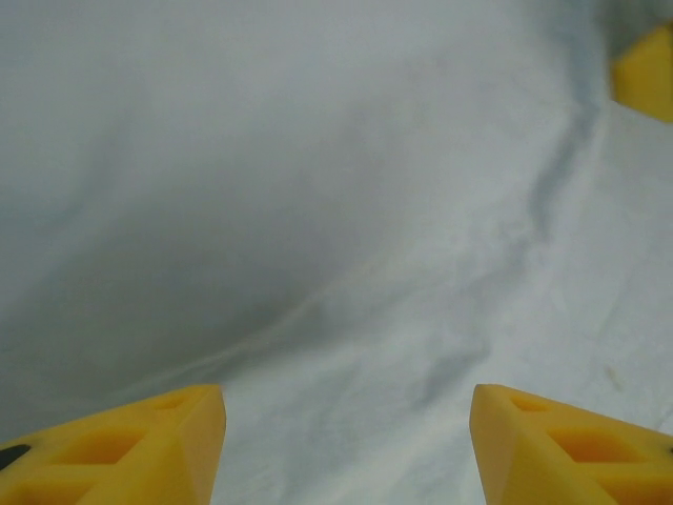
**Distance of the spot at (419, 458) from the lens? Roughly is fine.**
16 cm

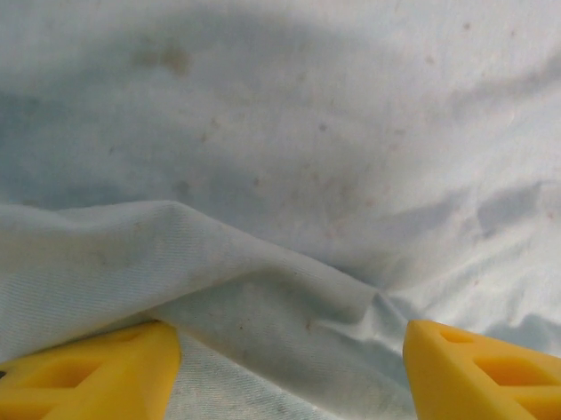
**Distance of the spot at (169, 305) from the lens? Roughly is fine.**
9 cm

